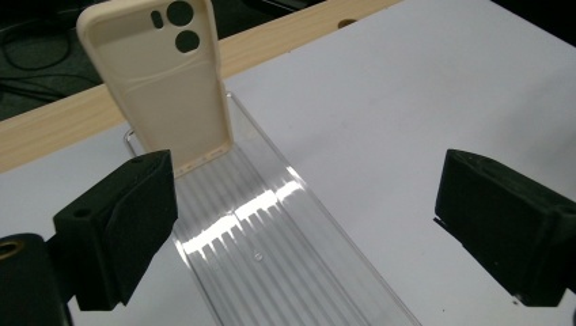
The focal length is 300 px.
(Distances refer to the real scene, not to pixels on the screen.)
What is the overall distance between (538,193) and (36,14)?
71.47 inches

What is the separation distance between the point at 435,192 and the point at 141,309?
0.296 m

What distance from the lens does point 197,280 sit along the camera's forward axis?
0.246 meters

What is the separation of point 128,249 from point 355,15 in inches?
21.35

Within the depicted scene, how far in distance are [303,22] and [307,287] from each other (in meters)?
0.413

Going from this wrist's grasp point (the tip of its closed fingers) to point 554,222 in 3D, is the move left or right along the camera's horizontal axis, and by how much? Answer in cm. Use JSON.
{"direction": "right", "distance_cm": 4.6}

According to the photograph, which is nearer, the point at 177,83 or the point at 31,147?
the point at 177,83

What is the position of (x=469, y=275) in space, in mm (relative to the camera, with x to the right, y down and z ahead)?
(167, 103, 266)

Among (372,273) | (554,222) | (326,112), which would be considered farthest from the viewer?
(326,112)

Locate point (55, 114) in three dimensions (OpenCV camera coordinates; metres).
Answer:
(-0.278, -0.057, 0.350)

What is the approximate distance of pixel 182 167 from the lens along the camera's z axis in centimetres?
29.8

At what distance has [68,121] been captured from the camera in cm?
34.5

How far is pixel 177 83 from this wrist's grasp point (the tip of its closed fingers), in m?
0.164

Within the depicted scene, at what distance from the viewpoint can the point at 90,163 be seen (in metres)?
0.297

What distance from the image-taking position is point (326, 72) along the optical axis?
1.298 feet

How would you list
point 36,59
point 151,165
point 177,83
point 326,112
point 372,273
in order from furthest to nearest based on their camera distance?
point 36,59 > point 326,112 > point 372,273 > point 177,83 > point 151,165

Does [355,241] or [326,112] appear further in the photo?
[326,112]

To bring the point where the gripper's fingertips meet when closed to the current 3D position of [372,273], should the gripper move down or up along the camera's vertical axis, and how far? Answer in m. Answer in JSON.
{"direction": "down", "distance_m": 0.088}

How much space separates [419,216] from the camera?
294 millimetres

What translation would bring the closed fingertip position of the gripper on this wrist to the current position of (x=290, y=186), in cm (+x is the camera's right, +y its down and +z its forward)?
(-0.7, 1.8, 18.8)

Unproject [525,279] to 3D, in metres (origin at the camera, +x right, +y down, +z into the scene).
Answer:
(0.055, 0.027, 0.067)

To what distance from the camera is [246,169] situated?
30.7 centimetres

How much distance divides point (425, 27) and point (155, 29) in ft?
1.426

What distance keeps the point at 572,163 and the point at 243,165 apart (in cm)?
38.3

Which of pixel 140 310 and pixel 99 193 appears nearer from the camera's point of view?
pixel 99 193

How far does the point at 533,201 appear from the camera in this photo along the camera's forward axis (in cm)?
6.5

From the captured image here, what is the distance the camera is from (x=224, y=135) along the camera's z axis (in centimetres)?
29.8
